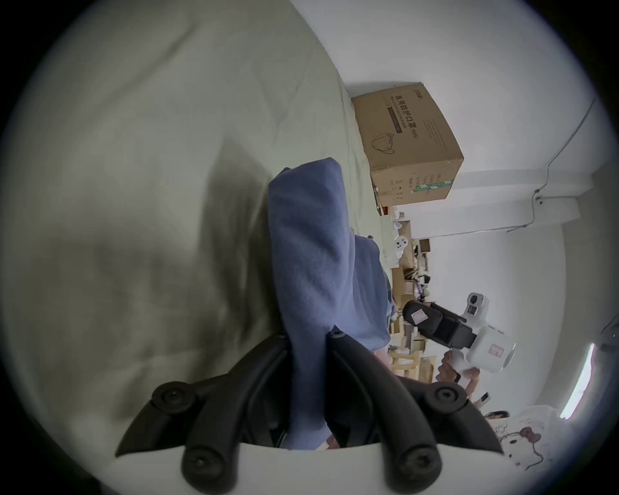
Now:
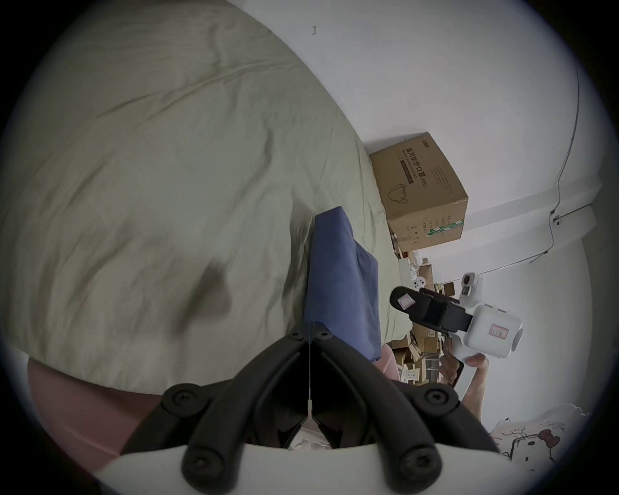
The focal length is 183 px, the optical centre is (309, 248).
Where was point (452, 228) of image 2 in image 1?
[440, 187]
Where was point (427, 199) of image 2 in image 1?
[417, 152]
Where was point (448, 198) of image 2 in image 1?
[442, 155]
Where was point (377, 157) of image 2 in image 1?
[360, 101]
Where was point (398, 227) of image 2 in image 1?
[382, 180]
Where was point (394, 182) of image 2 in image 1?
[379, 130]
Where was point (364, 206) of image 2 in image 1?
[349, 153]
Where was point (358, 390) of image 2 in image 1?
on the gripper
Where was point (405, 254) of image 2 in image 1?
[386, 210]
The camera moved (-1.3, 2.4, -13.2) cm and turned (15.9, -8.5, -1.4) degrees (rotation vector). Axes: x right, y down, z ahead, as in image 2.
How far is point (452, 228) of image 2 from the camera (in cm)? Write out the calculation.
In image 1: (440, 187)
Lens distortion: too large to triangulate
Depth ≈ 95.7 cm
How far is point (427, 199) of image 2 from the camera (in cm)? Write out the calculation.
In image 1: (417, 152)
Lens distortion: too large to triangulate
Depth ≈ 84.5 cm
